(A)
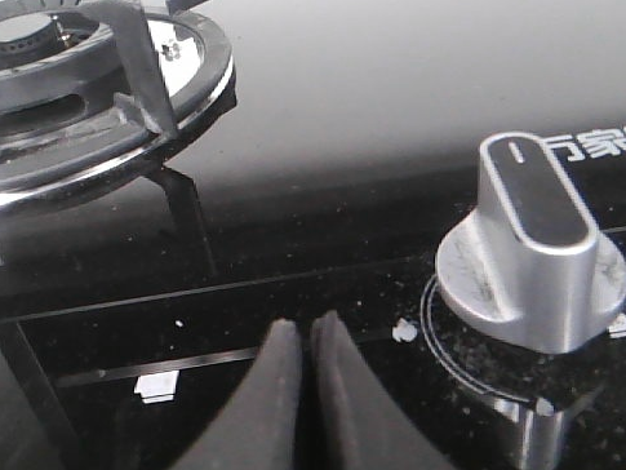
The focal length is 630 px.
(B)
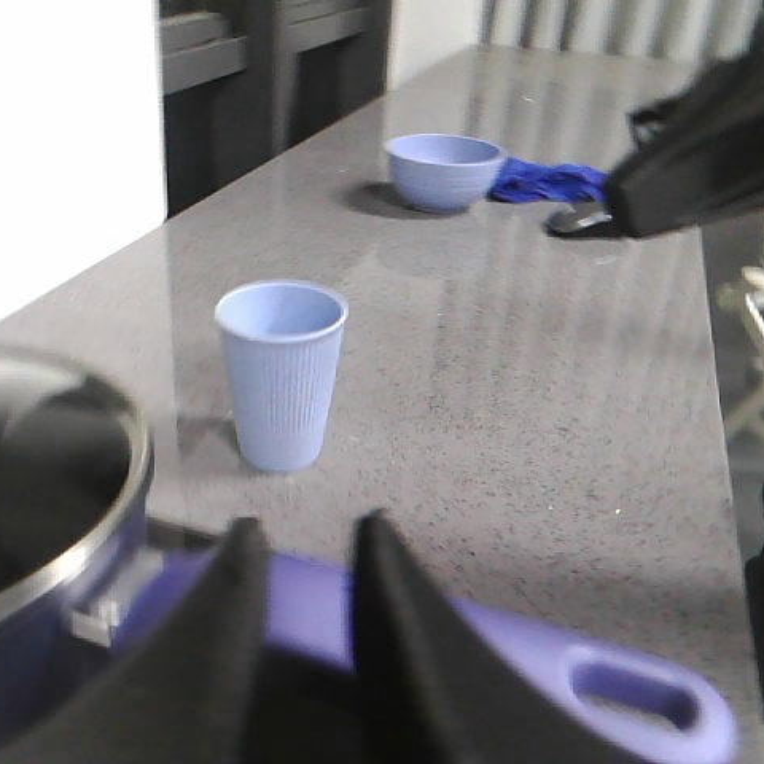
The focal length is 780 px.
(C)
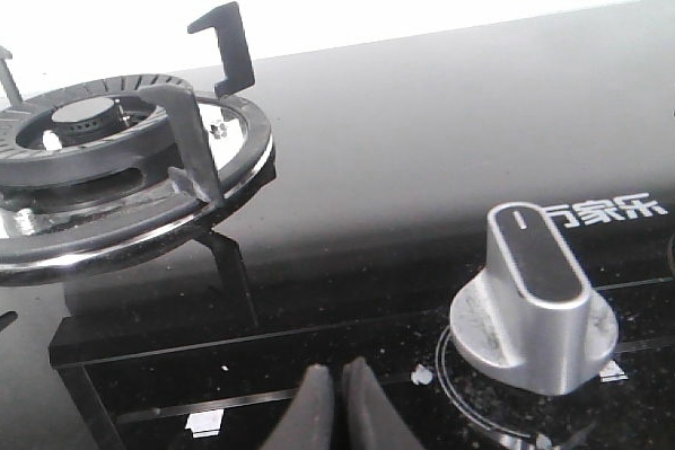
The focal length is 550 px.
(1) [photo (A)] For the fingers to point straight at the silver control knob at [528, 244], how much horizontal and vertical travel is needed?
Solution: 4.5 centimeters right and 1.6 centimeters up, then it's aligned.
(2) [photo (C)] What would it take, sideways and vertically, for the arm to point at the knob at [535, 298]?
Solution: The offset is 4.6 centimeters right and 1.6 centimeters up.
